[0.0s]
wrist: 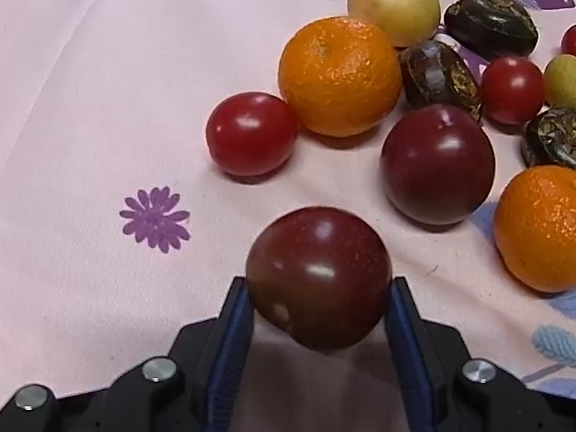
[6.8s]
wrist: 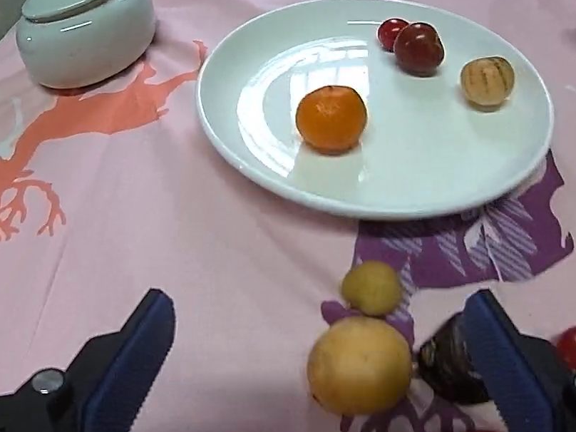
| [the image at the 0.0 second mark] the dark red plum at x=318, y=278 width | 1.5 in |
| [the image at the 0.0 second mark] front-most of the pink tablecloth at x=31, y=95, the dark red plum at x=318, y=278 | The dark red plum |
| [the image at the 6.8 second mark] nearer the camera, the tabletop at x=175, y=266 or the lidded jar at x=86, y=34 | The tabletop |
